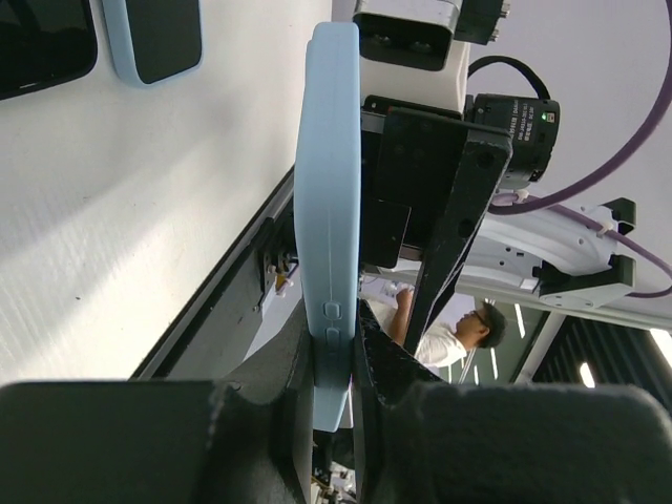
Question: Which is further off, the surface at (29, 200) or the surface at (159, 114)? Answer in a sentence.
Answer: The farther one is the surface at (159, 114).

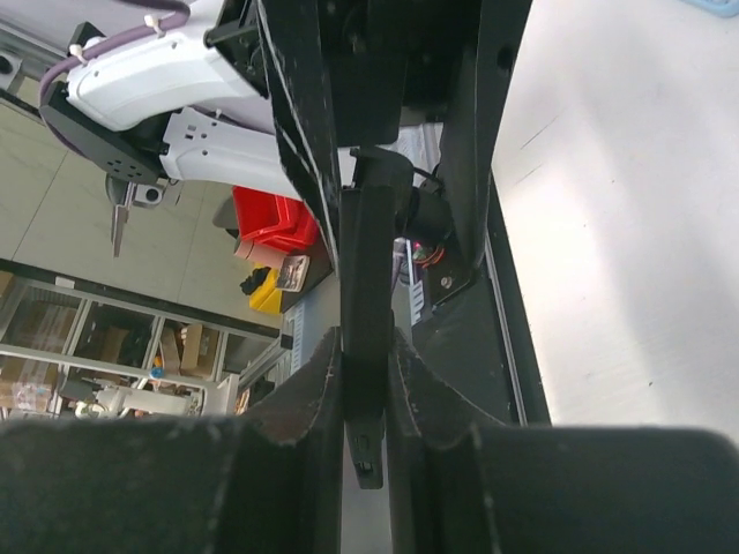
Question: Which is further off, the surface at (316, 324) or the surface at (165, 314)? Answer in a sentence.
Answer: The farther one is the surface at (165, 314).

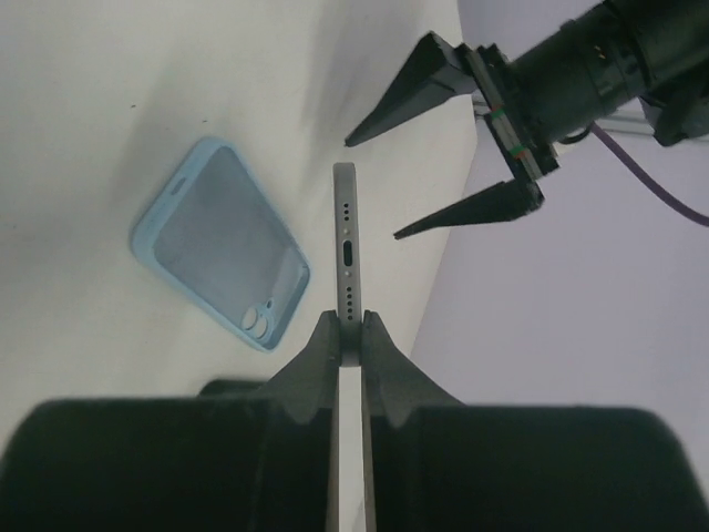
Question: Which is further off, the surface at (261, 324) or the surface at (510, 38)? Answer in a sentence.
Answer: The farther one is the surface at (510, 38).

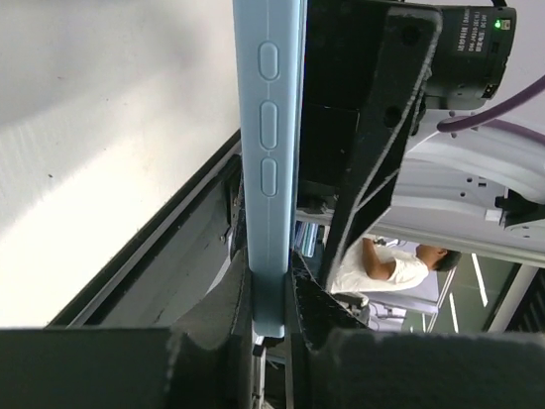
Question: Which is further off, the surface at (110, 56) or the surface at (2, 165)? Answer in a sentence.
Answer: The farther one is the surface at (110, 56).

